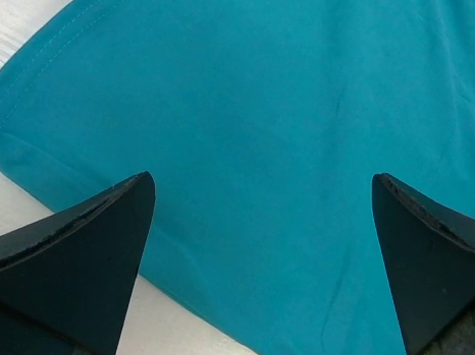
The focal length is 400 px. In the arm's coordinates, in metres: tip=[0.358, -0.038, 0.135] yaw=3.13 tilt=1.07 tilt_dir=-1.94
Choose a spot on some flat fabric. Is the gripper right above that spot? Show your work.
Flat fabric: at (311, 58)
Where the gripper would land: (169, 173)
Offset right in the image: about 0.105 m
Offset up in the image: about 0.087 m
Image right, in the arm's axes = (cos(yaw), sin(yaw)) = (cos(3.13), sin(3.13)) = (-1.000, 0.012)
Image up, in the arm's axes = (-sin(yaw), cos(yaw)) = (-0.012, -1.000)
Move = offset right * image right + offset up * image up = 0.105 * (-1.000, 0.012) + 0.087 * (-0.012, -1.000) = (-0.106, -0.086) m
New position = tip + move = (0.358, -0.038) + (-0.106, -0.086) = (0.252, -0.124) m
Length of the move = sqrt((-0.106)^2 + (-0.086)^2) = 0.136 m
Lined up (within 0.02 m)? 0.136 >= 0.02, so no
